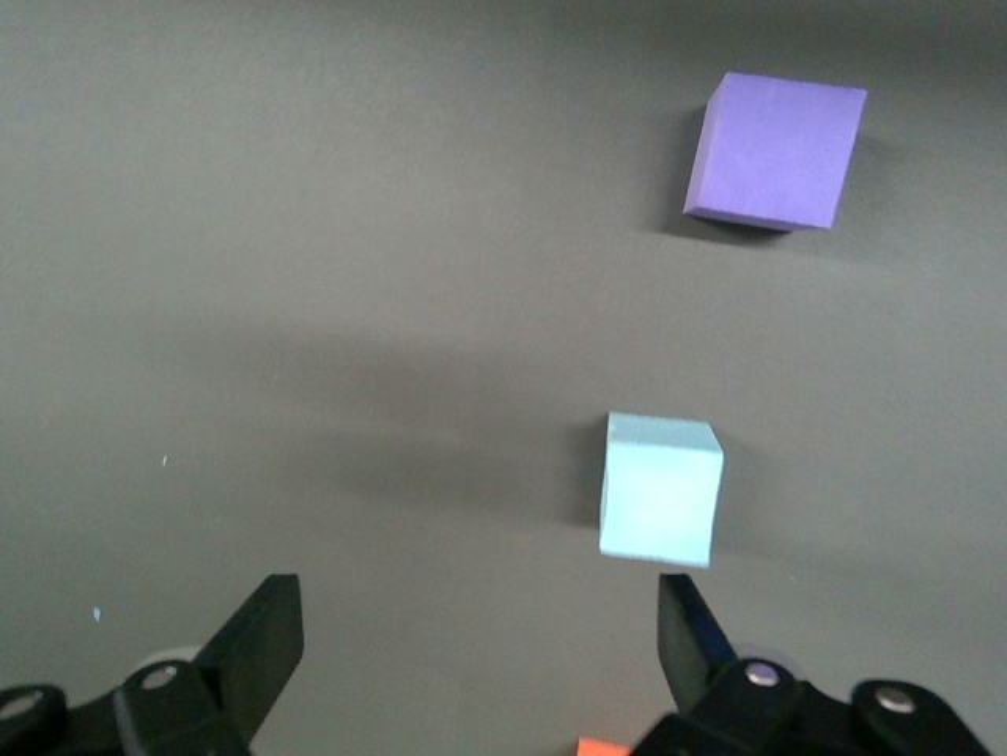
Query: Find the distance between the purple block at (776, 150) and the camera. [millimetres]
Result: 279 millimetres.
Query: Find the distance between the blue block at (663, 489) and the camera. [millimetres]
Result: 317 millimetres.
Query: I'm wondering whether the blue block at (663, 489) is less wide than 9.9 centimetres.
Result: Yes.
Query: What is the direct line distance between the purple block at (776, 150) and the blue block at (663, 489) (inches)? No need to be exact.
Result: 7 inches.
